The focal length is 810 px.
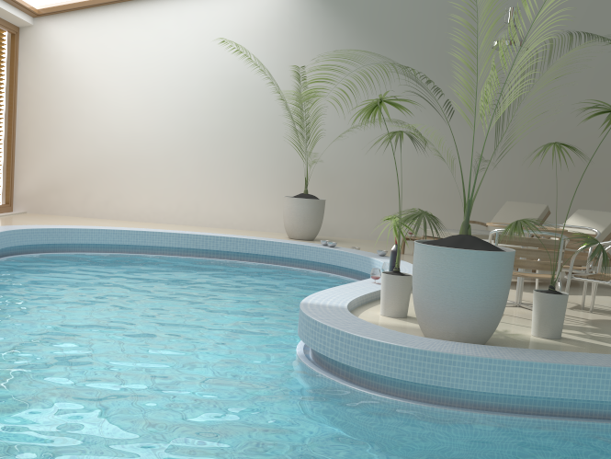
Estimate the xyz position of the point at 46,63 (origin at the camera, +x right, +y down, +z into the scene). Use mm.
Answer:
(-4242, -2716, 13481)

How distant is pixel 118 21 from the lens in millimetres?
13439

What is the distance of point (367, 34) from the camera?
13.5m

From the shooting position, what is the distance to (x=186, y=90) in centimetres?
1352

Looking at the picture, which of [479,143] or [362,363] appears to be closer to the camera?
[362,363]

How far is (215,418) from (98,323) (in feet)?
8.11

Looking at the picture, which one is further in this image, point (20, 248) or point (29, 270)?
point (20, 248)

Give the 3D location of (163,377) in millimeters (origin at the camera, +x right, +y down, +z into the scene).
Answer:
(-863, 897, 4899)

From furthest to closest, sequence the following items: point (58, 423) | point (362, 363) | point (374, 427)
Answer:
point (362, 363)
point (374, 427)
point (58, 423)

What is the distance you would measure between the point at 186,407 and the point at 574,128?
1088 cm

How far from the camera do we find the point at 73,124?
13550mm

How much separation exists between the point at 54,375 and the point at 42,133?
9586 mm

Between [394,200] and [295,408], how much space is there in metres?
9.44

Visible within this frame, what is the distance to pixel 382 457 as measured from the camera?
12.4ft

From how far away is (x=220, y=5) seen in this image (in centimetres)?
1343

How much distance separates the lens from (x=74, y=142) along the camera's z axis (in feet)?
44.5

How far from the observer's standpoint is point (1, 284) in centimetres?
781

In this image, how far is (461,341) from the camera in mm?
5204

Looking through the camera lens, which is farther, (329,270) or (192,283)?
(329,270)

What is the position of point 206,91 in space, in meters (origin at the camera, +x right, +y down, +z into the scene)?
(-1.63, -2.26, 13.52)

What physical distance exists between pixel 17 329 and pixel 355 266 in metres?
5.15

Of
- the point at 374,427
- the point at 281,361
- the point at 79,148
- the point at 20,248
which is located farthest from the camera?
the point at 79,148

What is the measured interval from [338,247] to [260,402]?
21.0 ft
